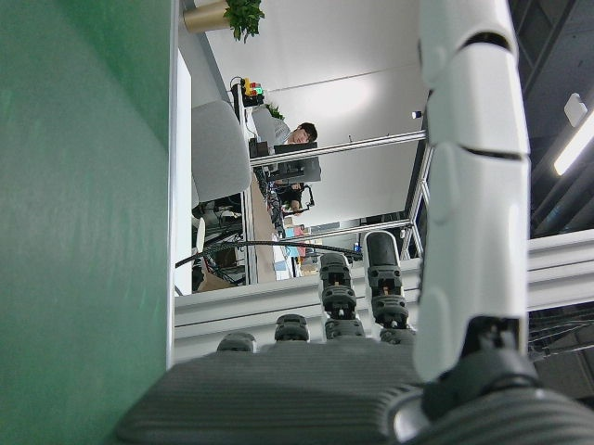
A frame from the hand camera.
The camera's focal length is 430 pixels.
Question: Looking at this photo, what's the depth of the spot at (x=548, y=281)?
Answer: 415 mm

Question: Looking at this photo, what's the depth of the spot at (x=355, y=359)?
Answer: 99 mm

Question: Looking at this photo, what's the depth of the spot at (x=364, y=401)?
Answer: 81 mm

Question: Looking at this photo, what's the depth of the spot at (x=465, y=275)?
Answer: 71 mm

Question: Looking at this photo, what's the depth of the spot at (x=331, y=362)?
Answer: 99 mm

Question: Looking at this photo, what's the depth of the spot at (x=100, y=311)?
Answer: 201 mm

